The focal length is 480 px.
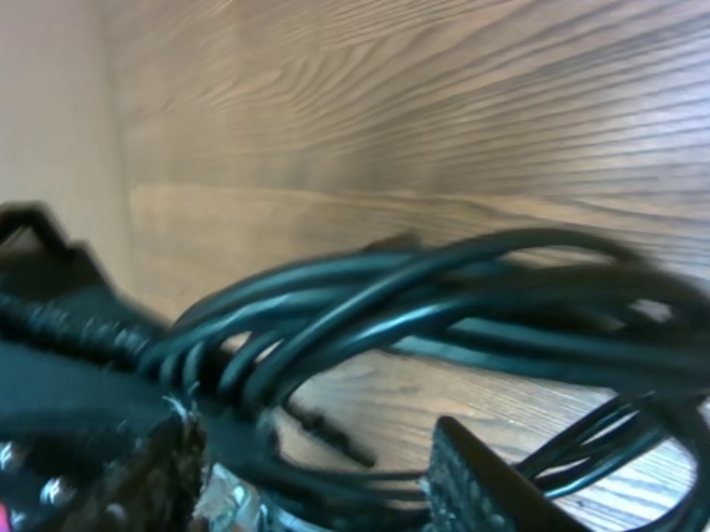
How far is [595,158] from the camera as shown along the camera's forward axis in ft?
0.941

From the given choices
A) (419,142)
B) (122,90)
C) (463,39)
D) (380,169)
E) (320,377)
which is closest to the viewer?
(463,39)

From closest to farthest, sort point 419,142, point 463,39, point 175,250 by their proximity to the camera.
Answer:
point 463,39 → point 419,142 → point 175,250

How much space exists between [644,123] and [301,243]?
315mm

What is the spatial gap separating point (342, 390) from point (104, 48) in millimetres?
710

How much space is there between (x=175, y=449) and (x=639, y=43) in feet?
0.977

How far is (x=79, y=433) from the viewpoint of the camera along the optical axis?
4.00 inches

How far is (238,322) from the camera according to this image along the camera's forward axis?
113mm

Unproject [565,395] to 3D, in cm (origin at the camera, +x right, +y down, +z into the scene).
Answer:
(13.7, 8.5, 32.3)

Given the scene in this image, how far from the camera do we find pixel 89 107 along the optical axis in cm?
77.7

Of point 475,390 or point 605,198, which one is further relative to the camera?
point 475,390

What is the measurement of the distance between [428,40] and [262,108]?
216 mm

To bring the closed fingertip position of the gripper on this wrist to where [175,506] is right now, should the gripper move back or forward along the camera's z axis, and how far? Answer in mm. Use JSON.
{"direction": "back", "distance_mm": 22}

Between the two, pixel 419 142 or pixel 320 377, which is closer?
pixel 419 142

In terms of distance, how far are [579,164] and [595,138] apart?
17 millimetres

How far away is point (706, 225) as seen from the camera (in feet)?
0.838

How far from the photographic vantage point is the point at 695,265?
26.1 cm

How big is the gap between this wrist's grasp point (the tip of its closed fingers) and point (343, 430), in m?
0.422

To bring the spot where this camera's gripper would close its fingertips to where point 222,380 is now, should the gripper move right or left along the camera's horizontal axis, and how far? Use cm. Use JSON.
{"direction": "left", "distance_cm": 2.5}

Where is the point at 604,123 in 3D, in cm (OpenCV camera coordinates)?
(14.1, -8.1, 28.0)

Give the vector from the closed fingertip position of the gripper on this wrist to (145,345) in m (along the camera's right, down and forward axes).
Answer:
(-0.044, -0.015, 0.019)

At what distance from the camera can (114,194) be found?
826 millimetres

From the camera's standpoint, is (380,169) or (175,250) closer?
(380,169)

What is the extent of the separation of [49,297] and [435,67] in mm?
311

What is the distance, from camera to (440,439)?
0.089 metres

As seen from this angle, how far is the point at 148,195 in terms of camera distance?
0.760 meters

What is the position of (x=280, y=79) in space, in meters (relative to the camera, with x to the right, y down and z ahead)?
(-0.075, -0.187, 0.475)
